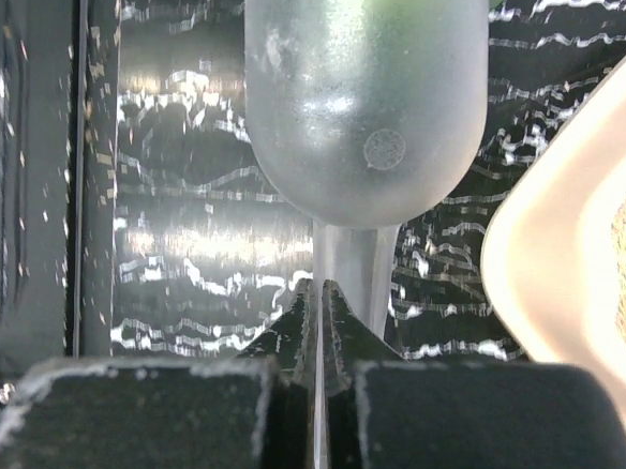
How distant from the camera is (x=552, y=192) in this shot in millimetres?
275

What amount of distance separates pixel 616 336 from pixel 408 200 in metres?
0.21

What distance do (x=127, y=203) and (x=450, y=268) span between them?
11.99 inches

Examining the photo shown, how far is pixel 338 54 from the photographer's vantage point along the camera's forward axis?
3.48 inches

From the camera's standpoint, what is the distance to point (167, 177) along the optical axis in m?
0.39

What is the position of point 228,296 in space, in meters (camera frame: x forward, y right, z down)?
(0.391, -0.078, 0.057)

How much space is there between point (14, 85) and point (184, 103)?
0.16 metres

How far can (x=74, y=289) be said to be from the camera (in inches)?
15.93

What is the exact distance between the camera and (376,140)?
0.09m

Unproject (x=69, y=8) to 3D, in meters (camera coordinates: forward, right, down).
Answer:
(0.388, -0.222, -0.207)

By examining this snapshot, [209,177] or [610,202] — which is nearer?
[610,202]

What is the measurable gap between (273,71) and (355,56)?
0.064 feet

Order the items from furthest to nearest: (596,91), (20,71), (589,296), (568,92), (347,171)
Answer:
(20,71) > (568,92) > (596,91) > (589,296) > (347,171)

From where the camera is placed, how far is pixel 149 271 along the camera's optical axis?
0.40 metres

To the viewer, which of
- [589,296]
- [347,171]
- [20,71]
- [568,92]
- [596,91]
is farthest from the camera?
[20,71]

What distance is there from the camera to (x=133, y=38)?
0.39m

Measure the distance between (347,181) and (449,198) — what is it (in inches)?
11.98

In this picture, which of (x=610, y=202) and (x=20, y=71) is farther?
(x=20, y=71)

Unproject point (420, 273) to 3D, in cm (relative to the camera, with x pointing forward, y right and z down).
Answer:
(38.0, 9.8, 3.6)

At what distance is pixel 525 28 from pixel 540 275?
0.24 metres

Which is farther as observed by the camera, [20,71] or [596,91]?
[20,71]

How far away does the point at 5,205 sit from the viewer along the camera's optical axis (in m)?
0.40

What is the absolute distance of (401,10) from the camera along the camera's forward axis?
0.282 ft
